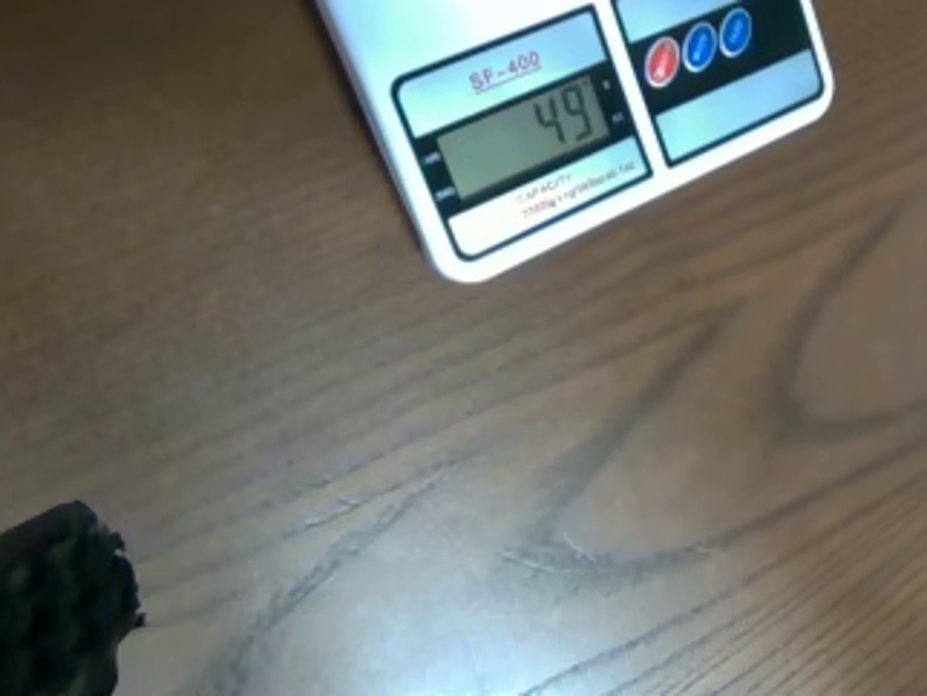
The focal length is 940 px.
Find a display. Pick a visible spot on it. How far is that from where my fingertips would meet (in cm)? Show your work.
Where the fingertips would meet: pixel (564, 573), depth ≈ 9.5 cm
Display: pixel (548, 125), depth ≈ 27.6 cm
Forward = object depth − fingertip depth = 27.6 − 9.5 = 18.1 cm
Right of the fingertips ≈ -0.7 cm
Down from the fingertips ≈ -6.8 cm
Total distance = √(forward² + right² + down²) = √(18.1² + (-0.7)² + (-6.8)²) = 19.3 cm
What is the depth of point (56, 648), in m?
0.087
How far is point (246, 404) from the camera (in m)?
0.256
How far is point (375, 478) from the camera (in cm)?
26.9
